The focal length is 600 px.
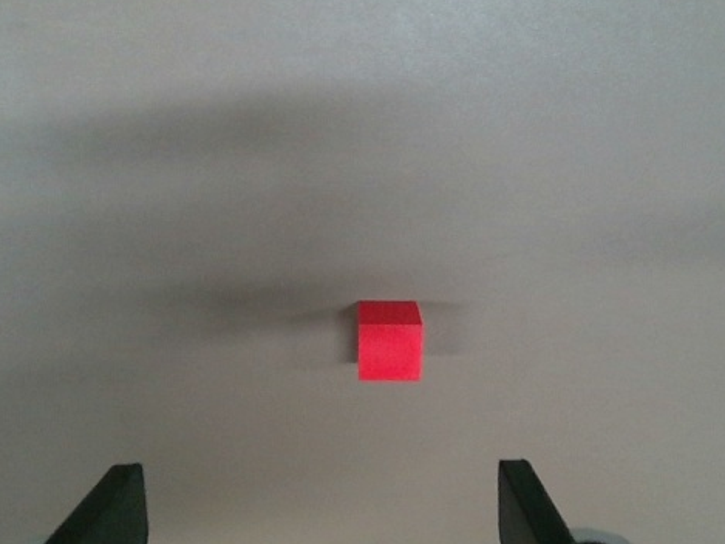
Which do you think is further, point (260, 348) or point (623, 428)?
point (623, 428)

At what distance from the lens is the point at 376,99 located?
12.55 inches

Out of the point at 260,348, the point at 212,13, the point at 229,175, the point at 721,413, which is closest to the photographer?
the point at 212,13

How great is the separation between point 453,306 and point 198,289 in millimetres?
152

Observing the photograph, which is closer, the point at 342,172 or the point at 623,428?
the point at 342,172

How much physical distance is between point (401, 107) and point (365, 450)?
21.9cm

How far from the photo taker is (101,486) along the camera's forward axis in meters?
0.137

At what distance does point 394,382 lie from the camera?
37.9 centimetres

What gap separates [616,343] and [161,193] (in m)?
0.287

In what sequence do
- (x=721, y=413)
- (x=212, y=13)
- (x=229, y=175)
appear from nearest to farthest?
(x=212, y=13) → (x=229, y=175) → (x=721, y=413)

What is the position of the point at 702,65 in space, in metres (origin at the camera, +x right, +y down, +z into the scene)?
(0.183, -0.111, 0.317)

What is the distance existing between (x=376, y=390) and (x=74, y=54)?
257mm

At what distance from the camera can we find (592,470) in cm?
40.5

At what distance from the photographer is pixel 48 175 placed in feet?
1.074

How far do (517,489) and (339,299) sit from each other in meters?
0.233

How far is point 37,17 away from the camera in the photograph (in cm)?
29.9

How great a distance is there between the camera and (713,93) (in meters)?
0.322

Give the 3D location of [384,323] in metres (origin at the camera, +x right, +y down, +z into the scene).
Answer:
(0.012, 0.028, 0.331)

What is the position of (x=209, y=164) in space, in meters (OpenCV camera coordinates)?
(-0.084, -0.059, 0.328)

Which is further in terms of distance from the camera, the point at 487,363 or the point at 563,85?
the point at 487,363

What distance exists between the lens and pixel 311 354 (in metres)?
0.370

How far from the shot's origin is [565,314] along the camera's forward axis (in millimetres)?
366

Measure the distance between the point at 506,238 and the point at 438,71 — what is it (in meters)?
0.103
